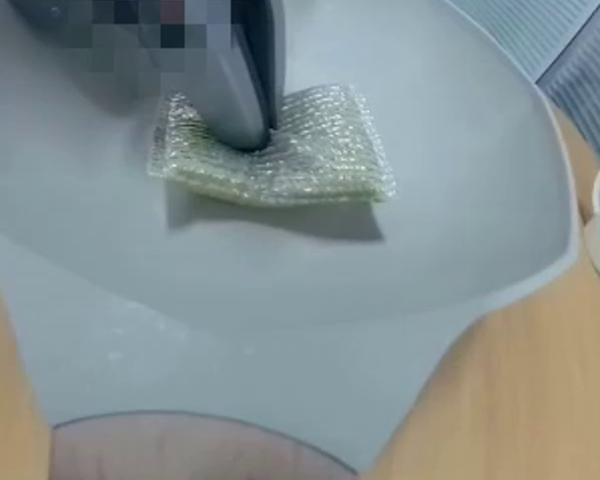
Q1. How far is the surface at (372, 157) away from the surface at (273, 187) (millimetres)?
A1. 55 mm

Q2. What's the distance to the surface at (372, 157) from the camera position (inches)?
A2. 6.5 in

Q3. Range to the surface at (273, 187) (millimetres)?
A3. 147 mm

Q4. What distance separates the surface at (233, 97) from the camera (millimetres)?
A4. 133 mm

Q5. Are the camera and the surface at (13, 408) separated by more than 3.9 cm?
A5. yep

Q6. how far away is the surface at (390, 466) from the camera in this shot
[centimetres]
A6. 13.5 cm

